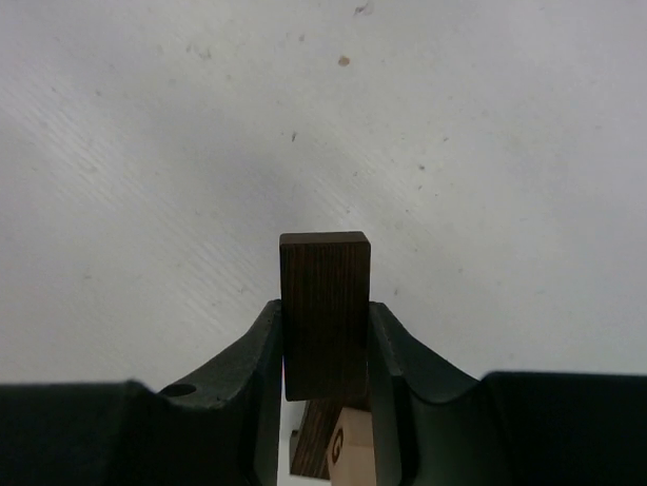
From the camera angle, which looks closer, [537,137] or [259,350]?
[259,350]

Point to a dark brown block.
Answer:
(324, 287)

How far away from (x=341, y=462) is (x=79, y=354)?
163mm

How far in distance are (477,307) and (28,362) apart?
0.27 metres

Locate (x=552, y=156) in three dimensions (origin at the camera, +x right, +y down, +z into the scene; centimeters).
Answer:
(13.5, -5.1, 23.9)

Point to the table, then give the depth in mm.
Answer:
(148, 149), 224 mm

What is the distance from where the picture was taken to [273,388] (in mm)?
90

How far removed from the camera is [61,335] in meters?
0.24

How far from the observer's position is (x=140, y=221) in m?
0.23

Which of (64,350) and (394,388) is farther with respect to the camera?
(64,350)

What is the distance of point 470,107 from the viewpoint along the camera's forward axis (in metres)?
0.23

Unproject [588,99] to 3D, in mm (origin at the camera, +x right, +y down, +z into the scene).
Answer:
(154, -83, 235)

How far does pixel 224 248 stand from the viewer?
0.23 meters

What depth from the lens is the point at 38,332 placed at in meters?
0.24

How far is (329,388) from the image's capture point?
142 millimetres

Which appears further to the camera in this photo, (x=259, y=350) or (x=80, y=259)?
(x=80, y=259)

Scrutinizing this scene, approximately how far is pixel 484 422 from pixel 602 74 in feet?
0.89

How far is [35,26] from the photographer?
0.21 metres

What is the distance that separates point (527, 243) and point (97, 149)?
9.84 inches
